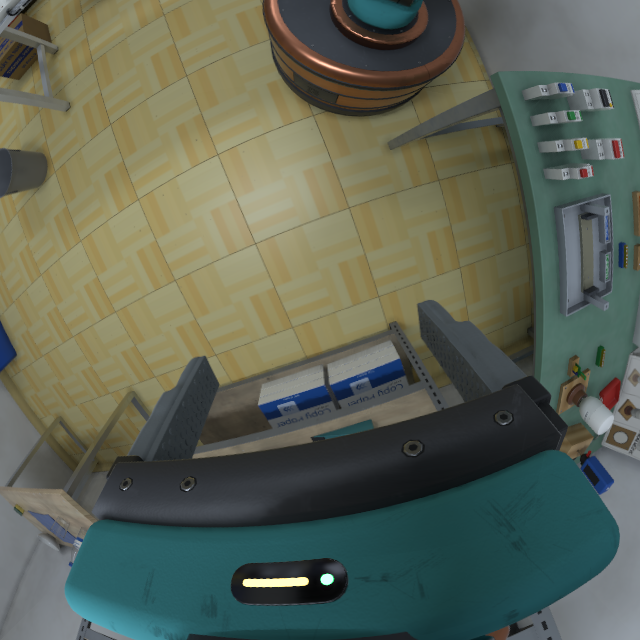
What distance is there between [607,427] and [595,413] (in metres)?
0.051

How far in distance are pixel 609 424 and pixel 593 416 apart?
5.0 cm

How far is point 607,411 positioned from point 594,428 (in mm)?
48

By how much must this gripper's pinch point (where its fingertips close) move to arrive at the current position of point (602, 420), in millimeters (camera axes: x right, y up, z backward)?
(617, -204, -276)

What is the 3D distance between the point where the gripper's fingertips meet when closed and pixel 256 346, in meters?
1.281

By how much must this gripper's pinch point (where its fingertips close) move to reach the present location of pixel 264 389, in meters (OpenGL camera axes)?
(-0.243, -0.296, -1.159)

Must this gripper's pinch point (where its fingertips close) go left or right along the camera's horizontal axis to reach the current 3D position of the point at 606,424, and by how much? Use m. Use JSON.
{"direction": "right", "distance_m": 0.631}

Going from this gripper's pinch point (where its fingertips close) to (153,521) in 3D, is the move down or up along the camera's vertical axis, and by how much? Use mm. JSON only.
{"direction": "down", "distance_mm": 31}

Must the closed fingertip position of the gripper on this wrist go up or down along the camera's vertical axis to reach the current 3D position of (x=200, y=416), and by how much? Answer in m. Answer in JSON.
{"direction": "down", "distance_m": 0.031}

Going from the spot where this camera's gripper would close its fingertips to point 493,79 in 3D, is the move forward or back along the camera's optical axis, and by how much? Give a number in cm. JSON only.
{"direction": "forward", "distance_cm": 16.6}

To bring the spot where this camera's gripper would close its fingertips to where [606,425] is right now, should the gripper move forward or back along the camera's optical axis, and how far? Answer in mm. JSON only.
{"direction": "forward", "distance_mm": 273}

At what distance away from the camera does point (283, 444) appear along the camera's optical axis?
3.259 feet

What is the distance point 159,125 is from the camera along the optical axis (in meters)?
0.960

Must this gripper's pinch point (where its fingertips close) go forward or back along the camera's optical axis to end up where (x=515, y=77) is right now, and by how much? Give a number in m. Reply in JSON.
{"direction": "forward", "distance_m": 0.145}

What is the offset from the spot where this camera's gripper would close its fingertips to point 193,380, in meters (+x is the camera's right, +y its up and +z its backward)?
(-0.055, -0.015, 0.020)

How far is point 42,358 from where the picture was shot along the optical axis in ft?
4.535

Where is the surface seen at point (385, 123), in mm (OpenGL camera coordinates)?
(261, 783, -1015)

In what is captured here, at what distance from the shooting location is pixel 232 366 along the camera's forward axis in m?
1.434

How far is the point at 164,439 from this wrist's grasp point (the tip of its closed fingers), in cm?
8.3

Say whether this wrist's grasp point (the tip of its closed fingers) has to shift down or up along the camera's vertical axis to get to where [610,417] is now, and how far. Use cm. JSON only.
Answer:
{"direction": "down", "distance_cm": 19.9}
